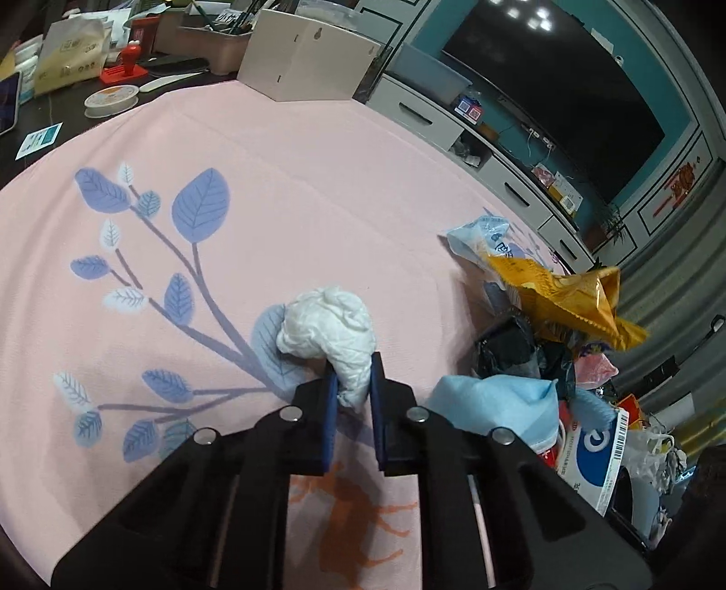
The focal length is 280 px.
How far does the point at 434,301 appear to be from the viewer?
7.47 inches

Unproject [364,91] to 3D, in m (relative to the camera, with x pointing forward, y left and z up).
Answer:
(1.361, -0.072, 1.212)

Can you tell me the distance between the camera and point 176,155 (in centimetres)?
15.8

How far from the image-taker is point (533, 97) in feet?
3.988

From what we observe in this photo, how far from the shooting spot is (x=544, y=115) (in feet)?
4.139

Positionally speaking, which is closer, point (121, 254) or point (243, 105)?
point (121, 254)

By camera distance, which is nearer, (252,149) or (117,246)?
(117,246)

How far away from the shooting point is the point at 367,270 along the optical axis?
6.97 inches

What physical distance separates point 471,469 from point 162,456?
0.108 metres

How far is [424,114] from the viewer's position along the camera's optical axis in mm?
1413

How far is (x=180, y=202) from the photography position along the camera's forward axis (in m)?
0.139

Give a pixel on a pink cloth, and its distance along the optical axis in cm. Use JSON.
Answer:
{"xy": [317, 149], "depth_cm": 24.1}

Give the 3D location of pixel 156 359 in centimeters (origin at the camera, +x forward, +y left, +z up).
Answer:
(9.3, 8.2, -2.8)

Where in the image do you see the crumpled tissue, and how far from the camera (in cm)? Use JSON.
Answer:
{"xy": [328, 329], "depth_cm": 10.7}

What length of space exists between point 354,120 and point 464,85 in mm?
1540

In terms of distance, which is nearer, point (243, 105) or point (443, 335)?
point (443, 335)

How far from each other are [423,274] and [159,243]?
0.174 meters

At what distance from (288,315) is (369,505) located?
0.093 metres

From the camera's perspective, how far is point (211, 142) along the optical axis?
183 millimetres
